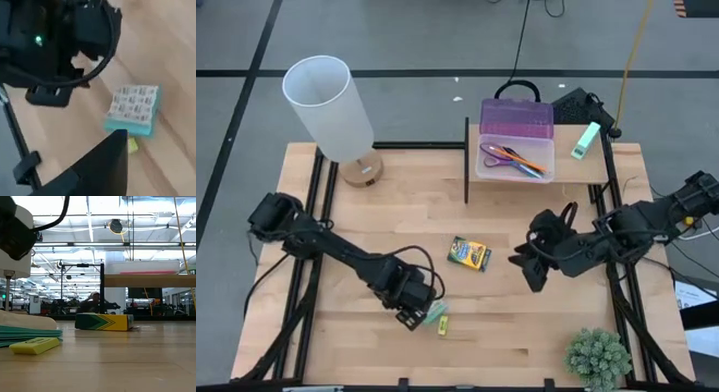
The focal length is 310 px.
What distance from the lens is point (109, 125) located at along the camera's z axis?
18.24 inches

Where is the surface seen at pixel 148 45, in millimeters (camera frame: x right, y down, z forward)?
(84, -86, 492)

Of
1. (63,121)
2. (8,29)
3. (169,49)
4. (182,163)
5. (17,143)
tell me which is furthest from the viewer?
(17,143)

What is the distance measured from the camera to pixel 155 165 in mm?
419

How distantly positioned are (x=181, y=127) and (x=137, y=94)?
0.287ft

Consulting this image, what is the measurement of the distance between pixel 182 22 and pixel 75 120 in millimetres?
239

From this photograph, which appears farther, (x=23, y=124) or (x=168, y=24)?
(x=23, y=124)

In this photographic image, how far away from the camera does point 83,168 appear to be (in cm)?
7.5

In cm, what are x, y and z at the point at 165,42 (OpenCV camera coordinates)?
(10.8, -8.8, 47.5)

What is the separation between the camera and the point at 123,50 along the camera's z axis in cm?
51.7

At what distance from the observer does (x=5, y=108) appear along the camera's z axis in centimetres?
63.7

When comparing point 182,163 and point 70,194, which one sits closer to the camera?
point 70,194

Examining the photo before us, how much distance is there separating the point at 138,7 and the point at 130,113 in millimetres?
200

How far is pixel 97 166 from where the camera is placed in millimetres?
76

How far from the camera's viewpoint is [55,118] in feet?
1.82

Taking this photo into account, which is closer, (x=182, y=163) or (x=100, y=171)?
(x=100, y=171)

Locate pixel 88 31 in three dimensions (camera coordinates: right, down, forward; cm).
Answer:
(-1.0, -7.7, 35.5)

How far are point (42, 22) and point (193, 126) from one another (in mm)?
240

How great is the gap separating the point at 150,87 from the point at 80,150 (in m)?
0.15

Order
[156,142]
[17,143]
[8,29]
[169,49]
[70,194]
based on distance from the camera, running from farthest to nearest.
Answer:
[17,143], [169,49], [156,142], [8,29], [70,194]

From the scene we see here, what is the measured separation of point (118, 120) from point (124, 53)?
123 mm

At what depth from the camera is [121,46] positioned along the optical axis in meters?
0.52

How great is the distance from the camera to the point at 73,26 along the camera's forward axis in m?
0.36
